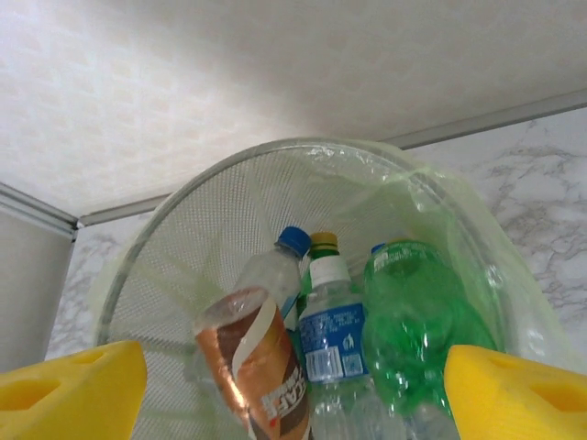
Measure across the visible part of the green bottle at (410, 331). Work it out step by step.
Real span ≈ 5.7 cm
Endpoints: (365, 358), (466, 299)
Span in pixels = sqrt((466 - 365)^2 + (358 - 299)^2) = 117 px
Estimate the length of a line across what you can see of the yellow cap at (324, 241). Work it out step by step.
Real span ≈ 2.4 cm
Endpoints: (312, 241), (337, 241)
Span in pixels = 337 - 312 = 25 px
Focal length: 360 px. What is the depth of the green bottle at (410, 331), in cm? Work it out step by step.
Depth = focal length * real span / span in pixels = 360 * 5.7 / 117 = 17.5 cm
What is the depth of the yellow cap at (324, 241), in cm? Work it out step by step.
Depth = focal length * real span / span in pixels = 360 * 2.4 / 25 = 34.6 cm
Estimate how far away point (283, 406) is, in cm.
23.4
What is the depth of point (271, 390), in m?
0.230
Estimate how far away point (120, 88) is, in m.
0.468
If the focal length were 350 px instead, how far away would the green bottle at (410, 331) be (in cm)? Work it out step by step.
Depth = focal length * real span / span in pixels = 350 * 5.7 / 117 = 17.1 cm
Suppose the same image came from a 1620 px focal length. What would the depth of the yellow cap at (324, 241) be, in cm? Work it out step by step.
Depth = focal length * real span / span in pixels = 1620 * 2.4 / 25 = 155.5 cm
